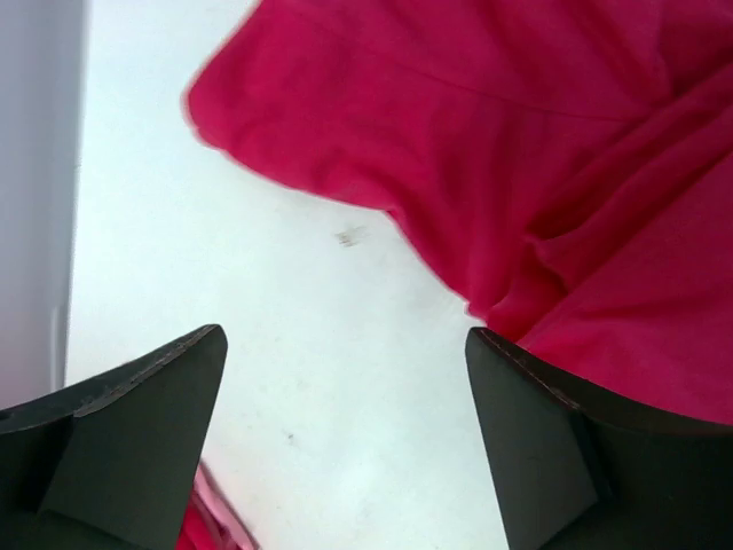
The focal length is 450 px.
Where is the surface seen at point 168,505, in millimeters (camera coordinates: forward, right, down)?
(107, -47, 54)

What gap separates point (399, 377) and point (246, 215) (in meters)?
0.155

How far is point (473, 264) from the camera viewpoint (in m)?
0.241

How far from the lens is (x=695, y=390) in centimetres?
20.2

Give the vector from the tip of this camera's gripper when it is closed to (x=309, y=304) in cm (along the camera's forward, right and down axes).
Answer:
(16.9, -3.1, -0.1)

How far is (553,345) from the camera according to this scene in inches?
8.97

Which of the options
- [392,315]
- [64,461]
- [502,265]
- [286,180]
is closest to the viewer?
[64,461]

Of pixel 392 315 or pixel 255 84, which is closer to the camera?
pixel 255 84

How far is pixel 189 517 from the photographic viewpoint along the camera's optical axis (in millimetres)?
438

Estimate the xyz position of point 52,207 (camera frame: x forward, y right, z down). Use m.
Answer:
(0.419, -0.294, -0.070)

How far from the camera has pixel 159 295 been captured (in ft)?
1.297

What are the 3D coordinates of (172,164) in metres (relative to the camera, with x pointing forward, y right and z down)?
(0.335, -0.143, -0.089)

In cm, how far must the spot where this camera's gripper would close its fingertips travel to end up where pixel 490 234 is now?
11.7

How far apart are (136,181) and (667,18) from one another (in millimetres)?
356

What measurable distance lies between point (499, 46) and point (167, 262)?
0.982ft

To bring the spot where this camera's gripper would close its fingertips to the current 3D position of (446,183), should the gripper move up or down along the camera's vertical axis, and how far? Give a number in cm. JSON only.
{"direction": "up", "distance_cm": 6.8}

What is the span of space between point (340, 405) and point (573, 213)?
0.213 meters

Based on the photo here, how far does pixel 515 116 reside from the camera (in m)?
0.211

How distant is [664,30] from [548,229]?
9.0cm

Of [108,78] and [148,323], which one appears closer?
[108,78]

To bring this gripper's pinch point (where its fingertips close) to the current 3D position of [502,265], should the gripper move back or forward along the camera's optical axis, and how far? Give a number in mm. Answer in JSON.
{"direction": "forward", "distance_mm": 81}

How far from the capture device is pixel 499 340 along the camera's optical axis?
124 millimetres

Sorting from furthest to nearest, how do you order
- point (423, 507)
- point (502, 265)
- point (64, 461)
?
point (423, 507) > point (502, 265) > point (64, 461)

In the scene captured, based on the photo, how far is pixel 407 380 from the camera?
0.301 meters

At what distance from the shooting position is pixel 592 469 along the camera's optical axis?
0.070 m

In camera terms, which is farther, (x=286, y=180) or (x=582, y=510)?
(x=286, y=180)

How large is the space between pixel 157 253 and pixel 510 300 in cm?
29.2
